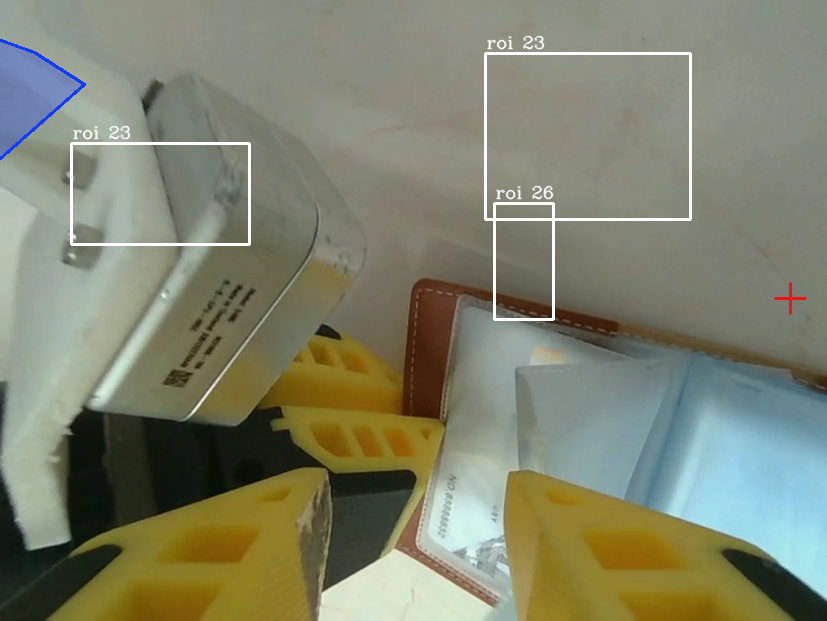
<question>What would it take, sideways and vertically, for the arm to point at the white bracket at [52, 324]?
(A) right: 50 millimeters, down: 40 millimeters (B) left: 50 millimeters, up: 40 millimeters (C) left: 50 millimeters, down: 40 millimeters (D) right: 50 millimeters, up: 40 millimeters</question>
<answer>B</answer>
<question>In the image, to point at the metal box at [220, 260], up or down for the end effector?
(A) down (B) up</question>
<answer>B</answer>
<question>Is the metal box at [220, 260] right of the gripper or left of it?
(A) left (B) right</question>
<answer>A</answer>
